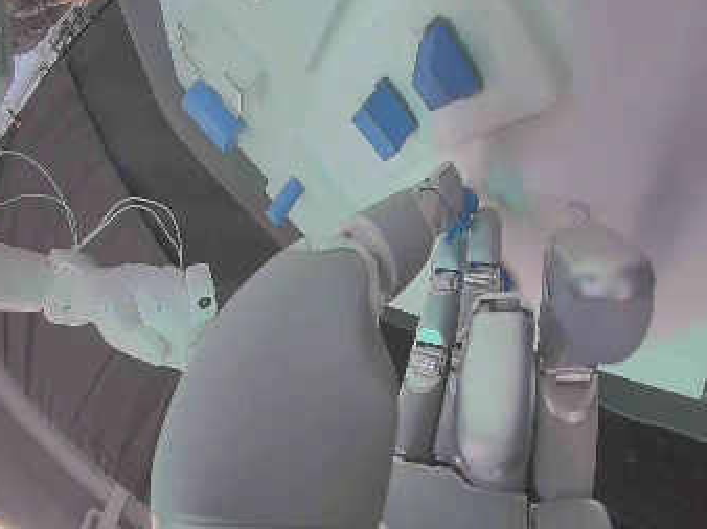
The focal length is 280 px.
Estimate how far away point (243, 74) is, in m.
0.166
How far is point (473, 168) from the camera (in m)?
0.119
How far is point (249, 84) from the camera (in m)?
0.172
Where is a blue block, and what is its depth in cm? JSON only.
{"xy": [444, 70], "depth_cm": 7.7}
